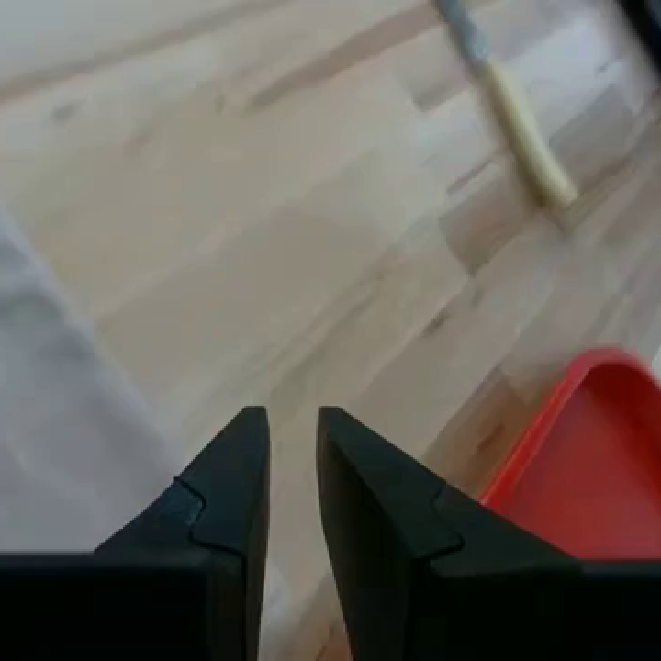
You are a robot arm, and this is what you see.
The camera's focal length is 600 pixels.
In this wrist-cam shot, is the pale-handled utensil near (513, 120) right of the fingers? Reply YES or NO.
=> YES
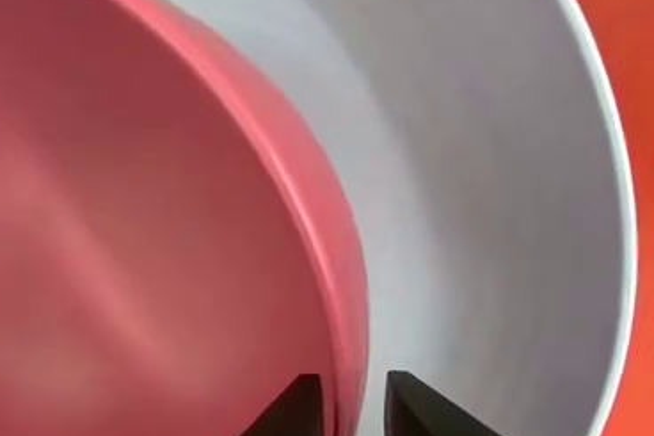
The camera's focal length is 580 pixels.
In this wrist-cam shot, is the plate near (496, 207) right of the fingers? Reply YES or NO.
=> YES
